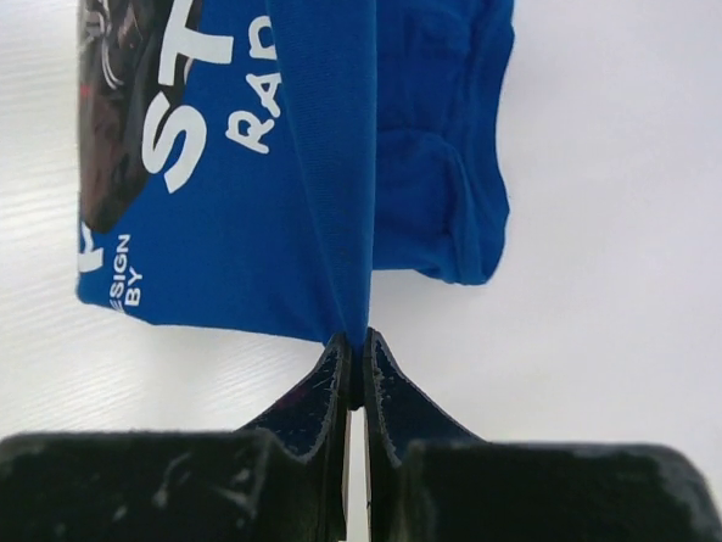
How much distance separates the camera from the point at 319,352? Tell me briefly. Maybe 30.0 cm.
Compute the depth of the point at 244,135 in camera coordinates. Tell me briefly. Around 15.9 cm.
Compute the depth of the point at 276,175 in camera coordinates. Tell me briefly. About 16.0 cm.
Let me know the depth of the point at 397,128. Tell me briefly. About 29.5 cm from the camera.
Looking at this photo, what's the depth of the point at 623,48? Tell me briefly. 34.0 cm from the camera.
